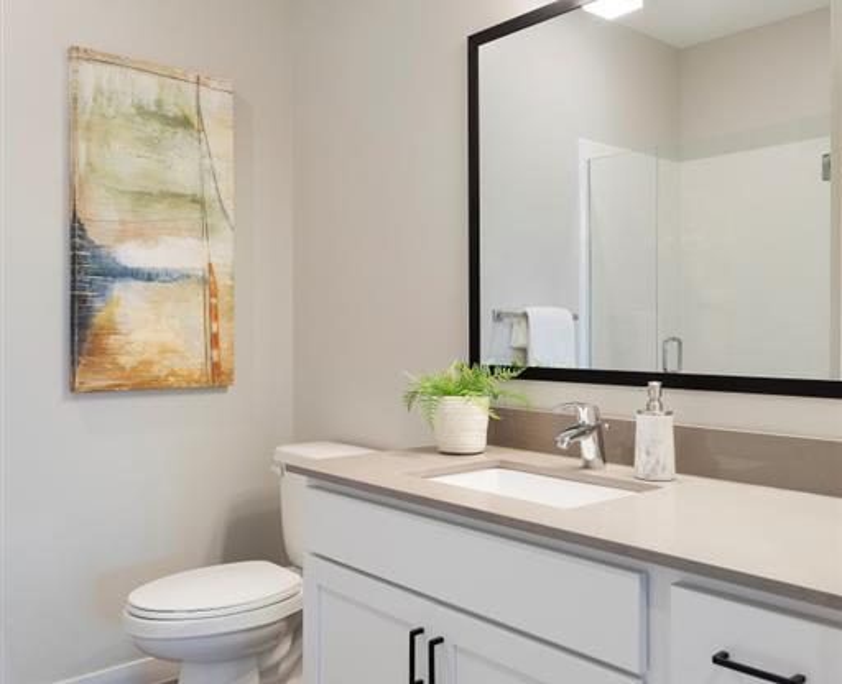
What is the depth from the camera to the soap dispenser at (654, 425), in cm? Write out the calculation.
Edges: (655, 381), (655, 482)
Physical size across the line of sight ≈ 18.9 cm
Size in the image = 482 − 381 = 101 px
Focal length ≈ 770 px
Depth = focal length × physical size ÷ size in the image = 770 × 18.9 ÷ 101 = 144.1 cm
